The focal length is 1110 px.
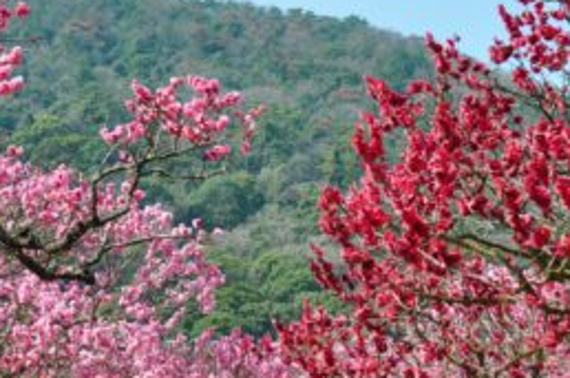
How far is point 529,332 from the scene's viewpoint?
6.71 meters

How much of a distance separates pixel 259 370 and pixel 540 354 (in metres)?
8.60

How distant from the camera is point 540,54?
24.3 feet

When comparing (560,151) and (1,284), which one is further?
(1,284)

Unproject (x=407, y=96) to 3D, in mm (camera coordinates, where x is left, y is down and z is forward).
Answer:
(-761, -573, 6998)

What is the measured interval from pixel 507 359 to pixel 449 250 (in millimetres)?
1600

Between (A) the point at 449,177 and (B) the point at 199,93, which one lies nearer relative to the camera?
(A) the point at 449,177

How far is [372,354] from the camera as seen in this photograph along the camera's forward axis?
7220 millimetres

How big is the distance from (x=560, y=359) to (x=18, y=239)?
452 cm

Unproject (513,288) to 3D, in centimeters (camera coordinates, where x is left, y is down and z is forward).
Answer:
(-136, 59, 660)

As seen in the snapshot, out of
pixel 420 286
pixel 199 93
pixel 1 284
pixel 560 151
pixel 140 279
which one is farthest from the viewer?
pixel 140 279

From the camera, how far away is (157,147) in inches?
276

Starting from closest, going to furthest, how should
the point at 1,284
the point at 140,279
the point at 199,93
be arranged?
the point at 199,93
the point at 1,284
the point at 140,279

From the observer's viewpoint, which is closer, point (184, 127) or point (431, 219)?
point (431, 219)

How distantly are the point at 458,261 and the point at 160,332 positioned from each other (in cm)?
767

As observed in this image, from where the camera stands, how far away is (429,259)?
5.88m

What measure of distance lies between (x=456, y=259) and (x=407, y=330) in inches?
101

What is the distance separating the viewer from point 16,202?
11612mm

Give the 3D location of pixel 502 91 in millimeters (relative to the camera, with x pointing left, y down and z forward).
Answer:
(-1411, -626, 7319)

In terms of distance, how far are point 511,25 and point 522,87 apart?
1.45ft

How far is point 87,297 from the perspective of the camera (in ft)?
37.2

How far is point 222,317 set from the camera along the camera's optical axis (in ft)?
218

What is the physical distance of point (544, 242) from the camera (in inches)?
211
